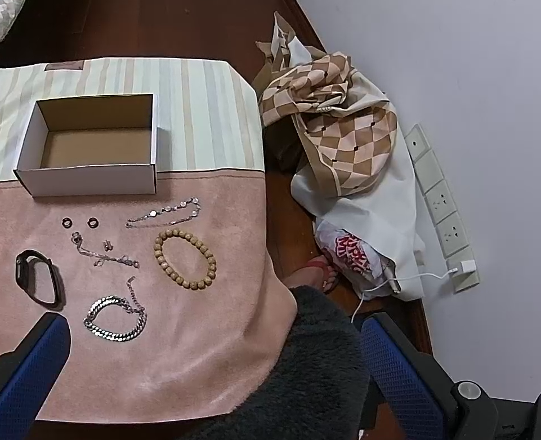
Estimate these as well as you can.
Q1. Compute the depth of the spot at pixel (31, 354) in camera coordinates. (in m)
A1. 0.072 metres.

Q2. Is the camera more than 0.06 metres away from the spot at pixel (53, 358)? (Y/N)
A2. Y.

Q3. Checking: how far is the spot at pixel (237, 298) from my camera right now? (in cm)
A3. 41.4 centimetres.

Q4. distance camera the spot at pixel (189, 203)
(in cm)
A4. 45.0 centimetres.

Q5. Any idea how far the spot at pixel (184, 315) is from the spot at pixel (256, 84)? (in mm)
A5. 832 millimetres.

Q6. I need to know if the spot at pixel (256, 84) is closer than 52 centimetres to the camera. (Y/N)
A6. N.

